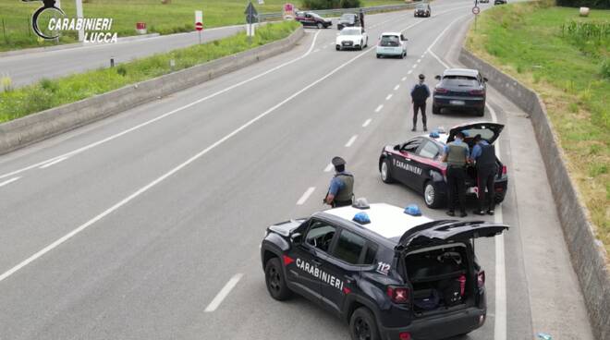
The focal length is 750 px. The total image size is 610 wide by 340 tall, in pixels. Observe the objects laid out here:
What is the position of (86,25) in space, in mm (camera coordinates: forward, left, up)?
(64562, 18735, 12397)

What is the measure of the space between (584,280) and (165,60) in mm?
29623

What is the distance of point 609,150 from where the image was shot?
19.3m

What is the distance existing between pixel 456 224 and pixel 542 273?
371cm

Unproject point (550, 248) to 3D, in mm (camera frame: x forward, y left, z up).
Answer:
(12883, -4197, -1336)

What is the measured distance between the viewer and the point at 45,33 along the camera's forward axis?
55312 millimetres

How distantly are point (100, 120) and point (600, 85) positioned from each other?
2443cm

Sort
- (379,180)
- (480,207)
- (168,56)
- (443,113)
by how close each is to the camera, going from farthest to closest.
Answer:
(168,56) > (443,113) > (379,180) > (480,207)

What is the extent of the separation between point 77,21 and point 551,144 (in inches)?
1917

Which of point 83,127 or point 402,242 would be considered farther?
point 83,127

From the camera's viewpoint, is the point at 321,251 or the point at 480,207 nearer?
the point at 321,251

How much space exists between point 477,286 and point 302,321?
7.51 feet

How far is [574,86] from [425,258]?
28802 millimetres

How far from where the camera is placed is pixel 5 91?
2738 centimetres

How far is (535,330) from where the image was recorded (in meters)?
9.57

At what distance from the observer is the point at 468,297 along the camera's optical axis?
884 centimetres

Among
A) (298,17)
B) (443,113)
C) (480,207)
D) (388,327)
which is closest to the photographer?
(388,327)

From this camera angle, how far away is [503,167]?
15.1 metres

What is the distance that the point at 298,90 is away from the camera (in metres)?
32.1

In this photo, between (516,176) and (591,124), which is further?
(591,124)

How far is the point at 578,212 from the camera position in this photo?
12.8 metres

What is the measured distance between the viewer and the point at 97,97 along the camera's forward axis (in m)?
26.0

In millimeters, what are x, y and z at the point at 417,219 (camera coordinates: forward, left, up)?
(9234, -1377, -606)
